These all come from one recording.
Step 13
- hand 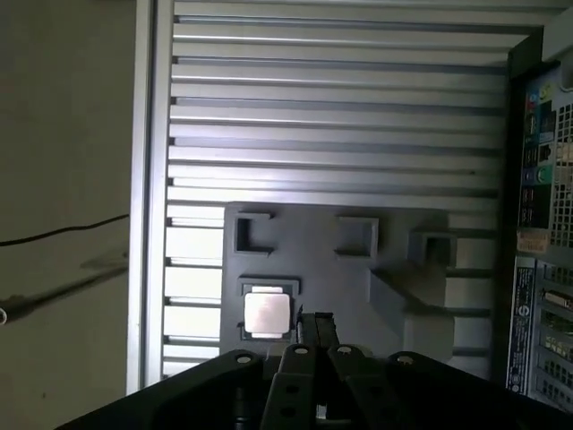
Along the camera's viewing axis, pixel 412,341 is 21 centimetres out.
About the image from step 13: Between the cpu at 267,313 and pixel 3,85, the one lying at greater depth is pixel 3,85.
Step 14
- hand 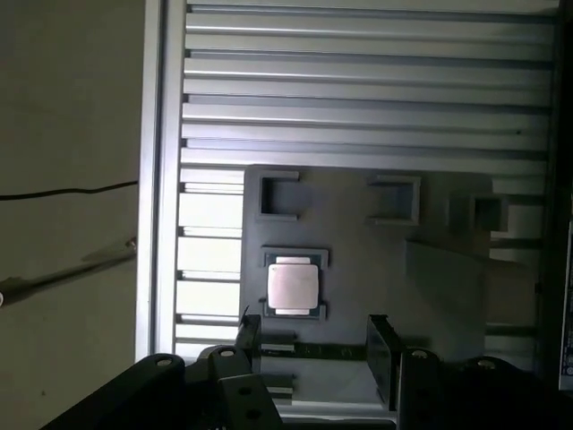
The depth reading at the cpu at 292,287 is 30 centimetres.
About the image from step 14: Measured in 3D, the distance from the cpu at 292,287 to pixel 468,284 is 15 centimetres.
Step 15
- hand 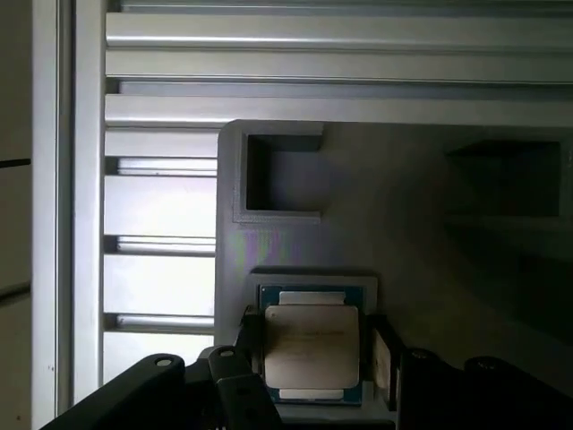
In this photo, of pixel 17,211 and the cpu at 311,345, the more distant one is pixel 17,211.
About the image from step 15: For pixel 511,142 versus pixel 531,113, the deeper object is pixel 531,113.
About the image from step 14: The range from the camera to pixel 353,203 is 31 centimetres.
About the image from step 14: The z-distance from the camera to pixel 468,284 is 18 centimetres.
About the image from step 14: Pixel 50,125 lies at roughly 113 centimetres from the camera.
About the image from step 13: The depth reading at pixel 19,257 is 118 centimetres.
